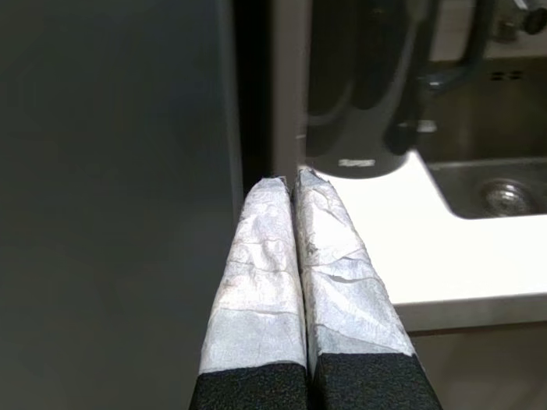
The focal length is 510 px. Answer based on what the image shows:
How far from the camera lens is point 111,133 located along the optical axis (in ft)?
0.728

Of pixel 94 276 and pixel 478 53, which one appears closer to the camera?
pixel 94 276

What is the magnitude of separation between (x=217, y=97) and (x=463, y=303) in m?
0.325

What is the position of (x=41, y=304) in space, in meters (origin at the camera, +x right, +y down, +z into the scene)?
(-0.136, 0.058, 0.286)

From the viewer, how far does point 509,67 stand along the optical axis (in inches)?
34.62

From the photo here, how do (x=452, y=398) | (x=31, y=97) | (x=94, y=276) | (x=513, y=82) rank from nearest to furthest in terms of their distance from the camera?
(x=31, y=97) < (x=94, y=276) < (x=452, y=398) < (x=513, y=82)

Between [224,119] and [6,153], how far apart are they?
0.098m

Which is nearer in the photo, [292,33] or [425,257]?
[292,33]

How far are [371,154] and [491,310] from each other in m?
0.201

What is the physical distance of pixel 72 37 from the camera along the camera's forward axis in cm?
19.4

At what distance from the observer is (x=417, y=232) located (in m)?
0.512

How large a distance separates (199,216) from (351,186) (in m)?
0.336

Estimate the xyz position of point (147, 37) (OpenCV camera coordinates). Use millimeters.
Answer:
(-50, -66, 199)

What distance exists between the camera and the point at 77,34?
0.193 meters

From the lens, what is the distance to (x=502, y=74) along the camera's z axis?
88.5cm

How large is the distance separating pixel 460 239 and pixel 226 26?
37.2cm

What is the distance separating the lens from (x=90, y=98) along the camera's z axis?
0.689 feet

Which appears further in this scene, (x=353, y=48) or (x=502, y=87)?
(x=502, y=87)

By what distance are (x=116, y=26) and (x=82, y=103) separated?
3.7cm

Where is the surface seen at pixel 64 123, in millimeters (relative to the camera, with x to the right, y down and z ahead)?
(-91, -35, 215)

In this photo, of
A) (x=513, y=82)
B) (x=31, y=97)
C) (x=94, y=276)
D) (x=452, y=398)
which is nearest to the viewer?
(x=31, y=97)

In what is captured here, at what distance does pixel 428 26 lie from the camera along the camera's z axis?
19.68 inches

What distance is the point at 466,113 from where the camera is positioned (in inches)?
36.24
